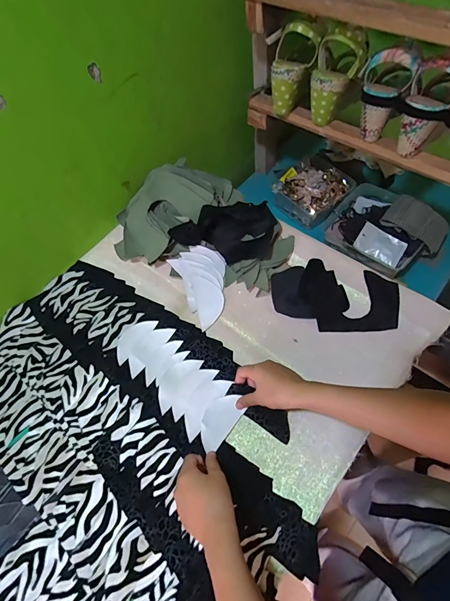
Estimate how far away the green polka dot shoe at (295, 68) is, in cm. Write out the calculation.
Edges: (307, 20), (275, 115)
True size parallel to the image plane ≈ 18.7 cm
Size in pixels = √((307 - 275)² + (115 - 20)²) = 100 px
Focal length ≈ 340 px
Depth = focal length × true size / size in pixels = 340 × 18.7 / 100 = 63.6 cm
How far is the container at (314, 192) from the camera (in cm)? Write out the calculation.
Edges: (280, 175), (331, 213)
True size parallel to the image plane ≈ 15.9 cm
Size in pixels = √((331 - 280)² + (213 - 175)²) = 64 px
Depth = focal length × true size / size in pixels = 340 × 15.9 / 64 = 84.5 cm
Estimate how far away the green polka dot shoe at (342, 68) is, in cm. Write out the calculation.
Edges: (347, 24), (323, 126)
True size parallel to the image plane ≈ 18.7 cm
Size in pixels = √((347 - 323)² + (126 - 24)²) = 105 px
Depth = focal length × true size / size in pixels = 340 × 18.7 / 105 = 60.6 cm
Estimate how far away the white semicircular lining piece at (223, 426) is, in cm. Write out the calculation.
Edges: (239, 395), (203, 446)
True size parallel to the image plane ≈ 9.4 cm
Size in pixels = √((239 - 203)² + (446 - 395)²) = 62 px
Depth = focal length × true size / size in pixels = 340 × 9.4 / 62 = 51.5 cm
